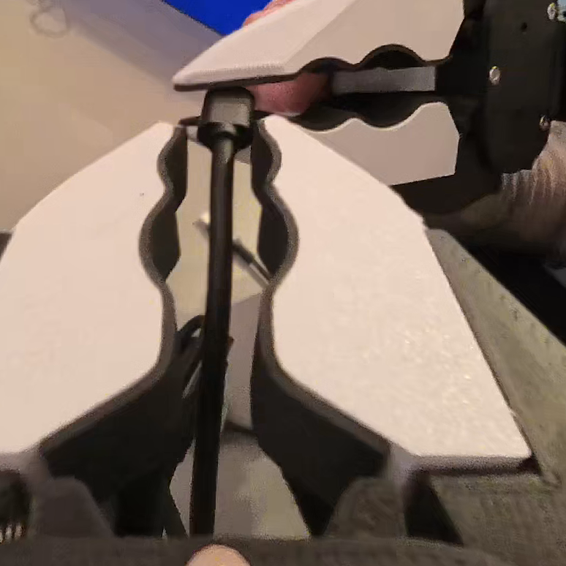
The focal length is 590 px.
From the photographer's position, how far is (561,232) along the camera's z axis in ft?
1.451

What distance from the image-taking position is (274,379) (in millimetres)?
74

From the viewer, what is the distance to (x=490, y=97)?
198 millimetres

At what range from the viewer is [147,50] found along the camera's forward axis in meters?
0.473

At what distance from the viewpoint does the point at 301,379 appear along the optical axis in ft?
0.243

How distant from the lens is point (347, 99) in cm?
20.8

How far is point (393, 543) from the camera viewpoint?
0.058 m

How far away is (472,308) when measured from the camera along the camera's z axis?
0.085 meters

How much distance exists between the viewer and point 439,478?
6.8 cm
